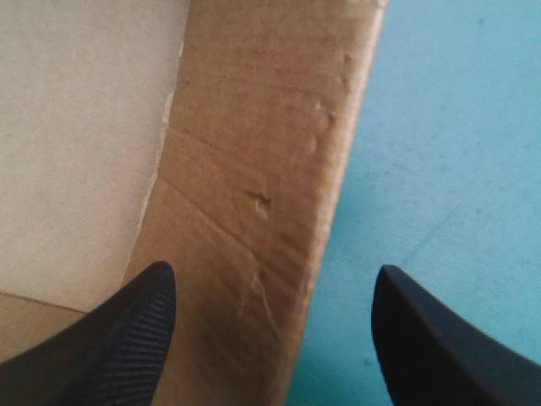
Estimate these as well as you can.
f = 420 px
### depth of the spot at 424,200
It's about 19.6 cm away.

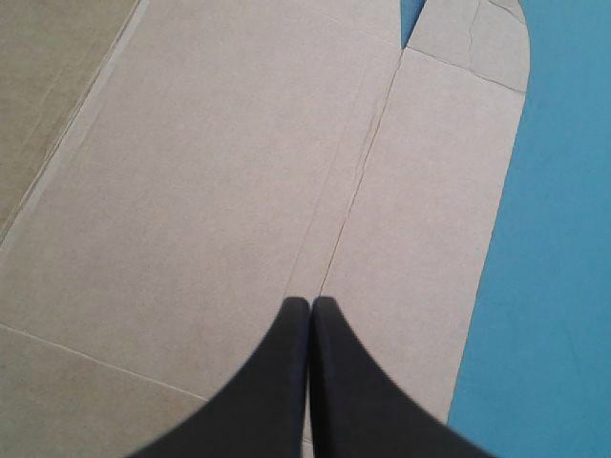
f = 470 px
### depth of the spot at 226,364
It's about 27.2 cm away.

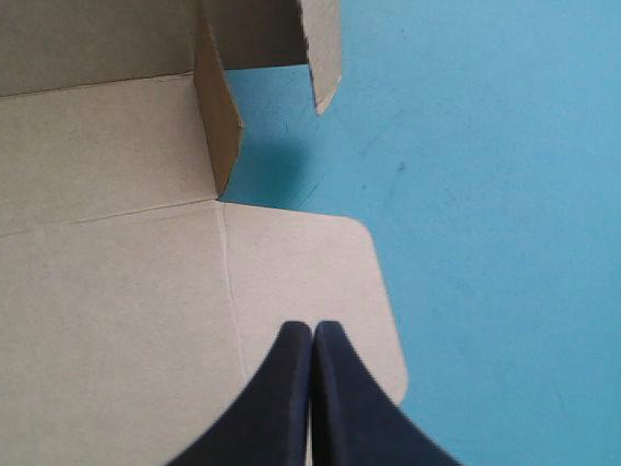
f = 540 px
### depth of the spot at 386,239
It's about 39.2 cm away.

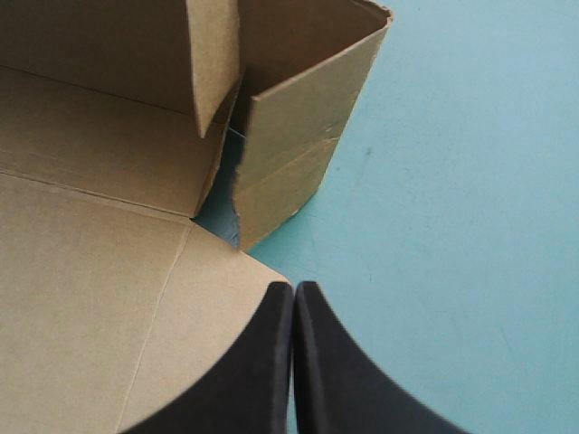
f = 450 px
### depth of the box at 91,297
It's about 31.6 cm away.

